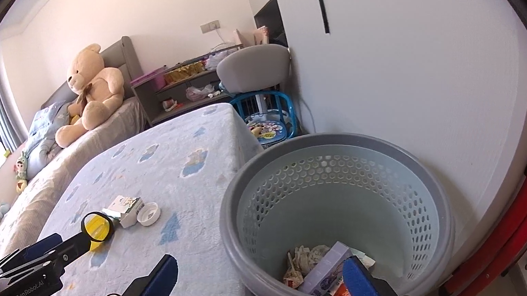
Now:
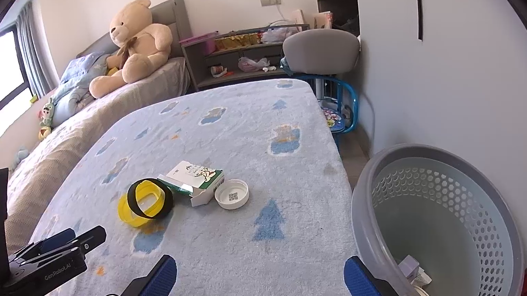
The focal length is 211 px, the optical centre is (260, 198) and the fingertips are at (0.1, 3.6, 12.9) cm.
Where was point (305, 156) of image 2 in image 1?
[205, 173]
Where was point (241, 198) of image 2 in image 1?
[152, 216]
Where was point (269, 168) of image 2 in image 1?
[178, 189]
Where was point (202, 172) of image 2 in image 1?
[128, 201]
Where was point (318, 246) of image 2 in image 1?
[200, 241]
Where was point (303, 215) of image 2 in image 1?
[193, 220]
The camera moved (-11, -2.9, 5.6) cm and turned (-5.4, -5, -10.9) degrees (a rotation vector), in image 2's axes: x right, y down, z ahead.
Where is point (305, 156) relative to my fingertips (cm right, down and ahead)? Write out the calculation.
Match in image 1: (205, 173)
Lens distortion: small
Without the rotation = (205, 173) rotated by (5.4, 5, 10.9) degrees = (231, 145)
Parallax in x = 231 - 305 = -74 px
Pixels from centre = 231 - 260 = -29 px
Depth = (focal length * move right - pixels from centre * move ahead) / parallax = (211 * (-11) - (-29) * 5.6) / (-74) = (-2321 - (-162.4)) / (-74) = -2158.6 / (-74) = 29.2 cm
Right of the camera: about 6.3 cm
Down from the camera: about -6.0 cm
From the fingertips = (right, down, depth) - fingertips = (6.3, -6.0, 29.2) - (0.1, 3.6, 12.9) = (6.2, -9.6, 16.3) cm
If I closed now, would that point be between the fingertips? no
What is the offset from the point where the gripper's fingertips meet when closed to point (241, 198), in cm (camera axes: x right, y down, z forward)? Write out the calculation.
Match in image 1: (152, 216)
Lens distortion: too large to triangulate
Depth: about 23.3 cm
Right of the camera = (x - centre x) * depth / focal length = (241 - 260) * 23.3 / 211 = -2.1 cm
Down from the camera = (y - centre y) * depth / focal length = (198 - 198) * 23.3 / 211 = 0.0 cm
From the fingertips = (right, down, depth) - fingertips = (-2.1, 0.0, 23.3) - (0.1, 3.6, 12.9) = (-2.2, -3.6, 10.4) cm
If I closed now, would that point be between the fingertips? no
